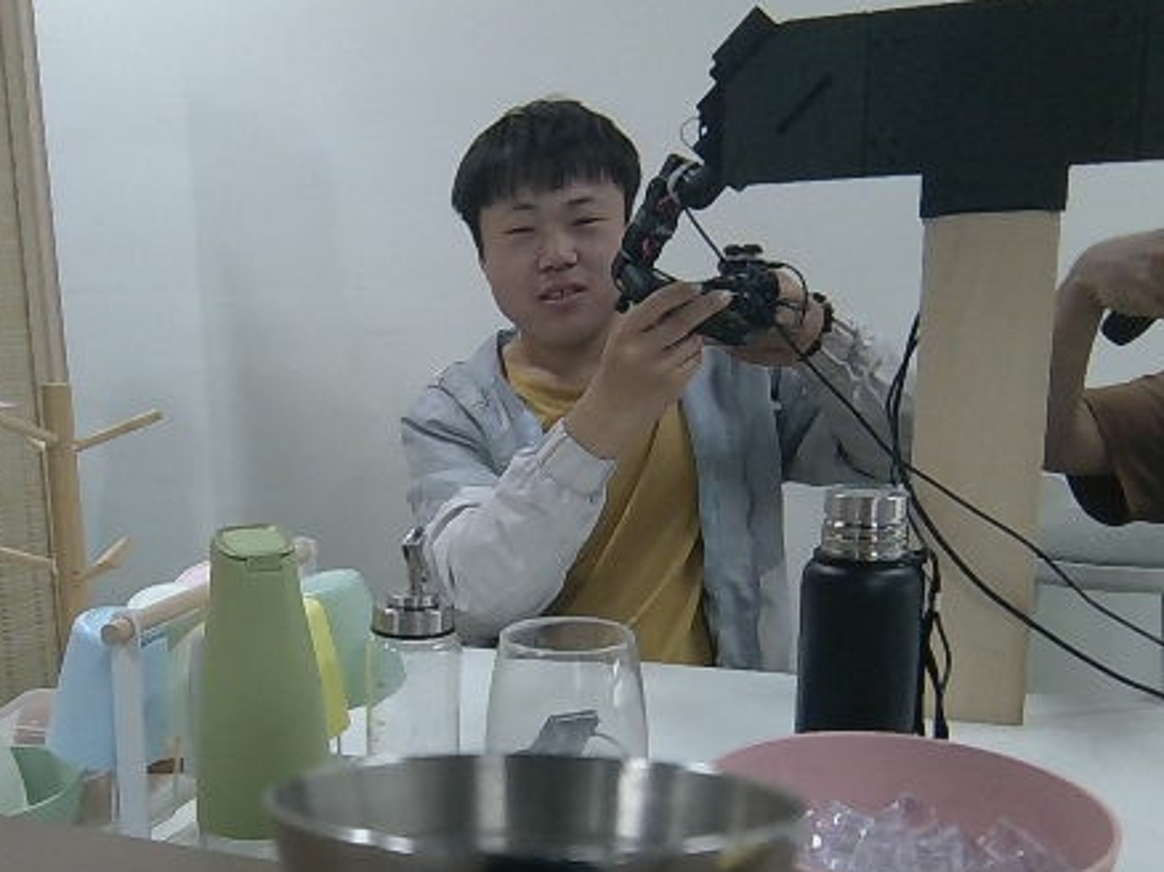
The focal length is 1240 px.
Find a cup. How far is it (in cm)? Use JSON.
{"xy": [570, 673], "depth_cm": 55.2}
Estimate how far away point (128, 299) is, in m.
2.68
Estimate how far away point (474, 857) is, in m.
0.15
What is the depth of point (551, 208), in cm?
122.8
